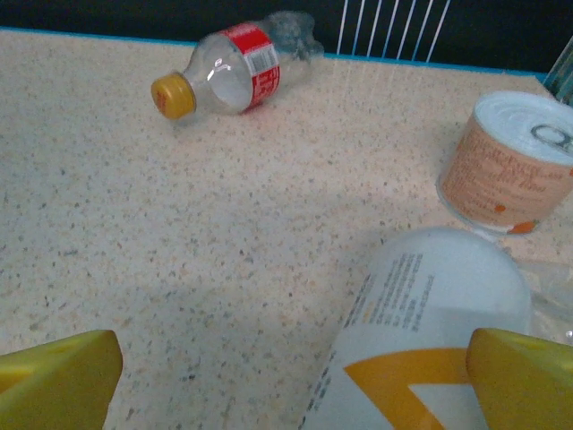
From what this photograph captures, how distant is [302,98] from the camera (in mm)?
329

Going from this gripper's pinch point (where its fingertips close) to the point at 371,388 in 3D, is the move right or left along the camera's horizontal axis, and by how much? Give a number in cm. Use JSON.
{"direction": "right", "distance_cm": 2.3}

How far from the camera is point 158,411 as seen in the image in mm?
148

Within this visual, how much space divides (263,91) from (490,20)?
0.966ft

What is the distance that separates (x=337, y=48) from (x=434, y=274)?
1.215ft

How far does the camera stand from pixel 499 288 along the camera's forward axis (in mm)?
123

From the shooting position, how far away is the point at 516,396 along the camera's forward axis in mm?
75

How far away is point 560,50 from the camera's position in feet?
1.34

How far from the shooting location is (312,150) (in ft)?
0.91

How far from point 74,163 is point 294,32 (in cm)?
20.2

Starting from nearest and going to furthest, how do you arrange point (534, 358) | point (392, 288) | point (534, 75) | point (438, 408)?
point (534, 358), point (438, 408), point (392, 288), point (534, 75)

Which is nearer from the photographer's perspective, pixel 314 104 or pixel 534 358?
pixel 534 358

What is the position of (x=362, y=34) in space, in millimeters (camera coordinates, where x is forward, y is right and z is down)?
(408, 87, -216)

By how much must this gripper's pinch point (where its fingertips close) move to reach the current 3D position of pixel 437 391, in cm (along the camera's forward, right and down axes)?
(0.4, 4.0, 1.4)

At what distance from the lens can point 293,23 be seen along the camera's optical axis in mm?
296

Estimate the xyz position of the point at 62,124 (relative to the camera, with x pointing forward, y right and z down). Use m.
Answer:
(0.278, -0.181, -0.076)

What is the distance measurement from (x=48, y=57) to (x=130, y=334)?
1.068ft

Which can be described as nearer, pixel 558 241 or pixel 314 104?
pixel 558 241

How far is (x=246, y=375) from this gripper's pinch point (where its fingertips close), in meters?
0.08

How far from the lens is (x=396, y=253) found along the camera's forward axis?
14.1 cm

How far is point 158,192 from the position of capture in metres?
0.23

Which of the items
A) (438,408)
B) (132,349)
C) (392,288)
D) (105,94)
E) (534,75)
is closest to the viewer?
(438,408)

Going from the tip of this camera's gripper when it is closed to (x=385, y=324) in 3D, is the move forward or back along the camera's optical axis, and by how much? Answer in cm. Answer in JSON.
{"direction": "forward", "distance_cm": 2.3}

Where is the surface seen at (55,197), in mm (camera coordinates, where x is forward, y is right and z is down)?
(225, -151, -14)

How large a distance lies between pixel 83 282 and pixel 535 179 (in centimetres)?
25.5

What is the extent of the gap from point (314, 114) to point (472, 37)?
9.58 inches

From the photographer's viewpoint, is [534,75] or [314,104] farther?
[534,75]
